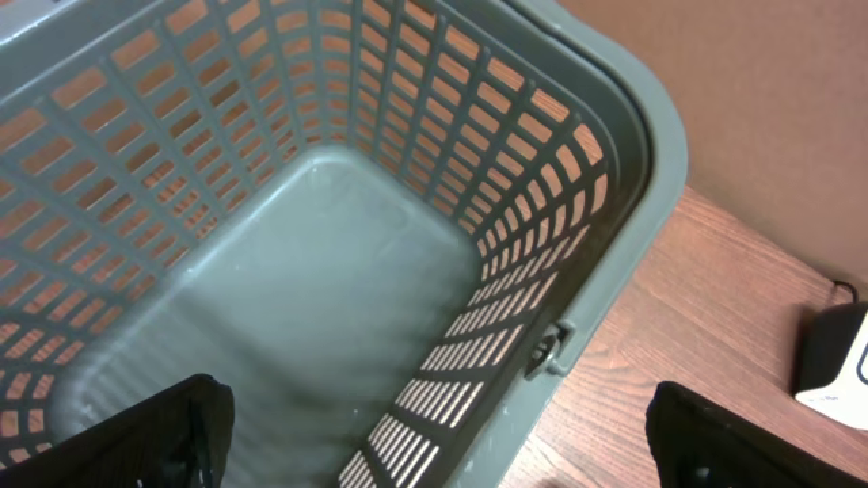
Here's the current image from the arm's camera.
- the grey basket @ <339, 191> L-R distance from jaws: left by 10.2 cm
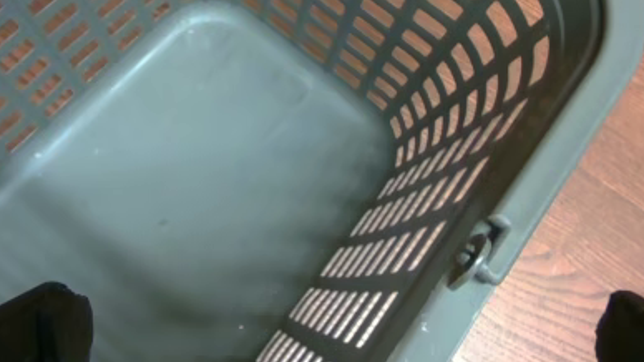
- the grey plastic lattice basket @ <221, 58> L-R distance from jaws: left by 10.2 cm
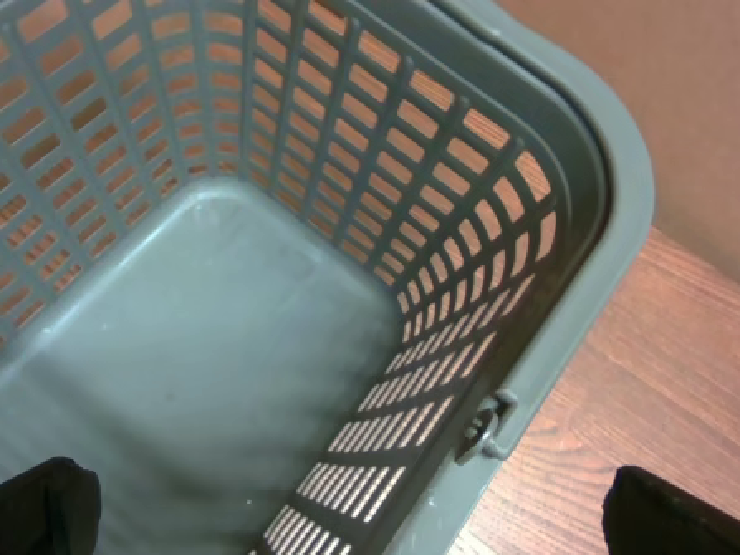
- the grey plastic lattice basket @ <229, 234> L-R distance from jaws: left by 10.2 cm
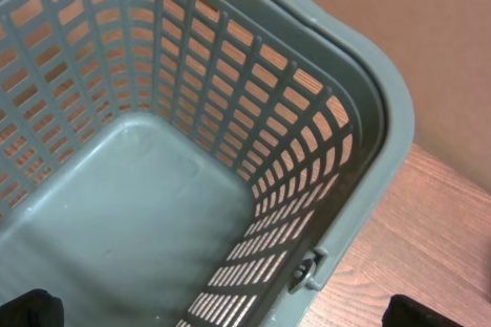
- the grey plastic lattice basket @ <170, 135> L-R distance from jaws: left by 6.9 cm
